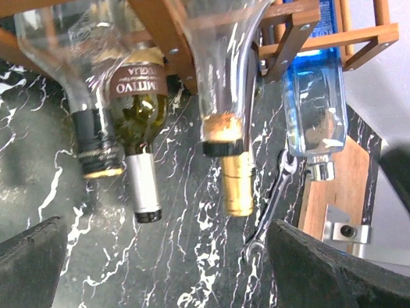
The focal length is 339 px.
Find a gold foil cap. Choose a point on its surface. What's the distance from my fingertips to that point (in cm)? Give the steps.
Where the fingertips would meet: at (165, 226), depth ≈ 14.9 cm
Gold foil cap: at (237, 183), depth ≈ 32.9 cm
Forward = object depth - fingertip depth = 32.9 - 14.9 = 18.0 cm
Right of the fingertips ≈ 6.6 cm
Down from the fingertips ≈ -2.1 cm
Distance = sqrt(forward^2 + right^2 + down^2) = sqrt(18.0^2 + 6.6^2 + (-2.1)^2) = 19.3 cm
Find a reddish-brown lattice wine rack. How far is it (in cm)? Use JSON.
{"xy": [158, 27], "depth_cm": 22.1}
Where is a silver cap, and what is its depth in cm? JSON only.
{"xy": [144, 183], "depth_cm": 33.3}
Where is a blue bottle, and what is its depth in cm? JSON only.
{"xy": [315, 105], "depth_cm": 40.4}
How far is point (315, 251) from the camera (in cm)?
10.2
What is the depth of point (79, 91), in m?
0.230
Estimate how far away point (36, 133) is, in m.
0.359
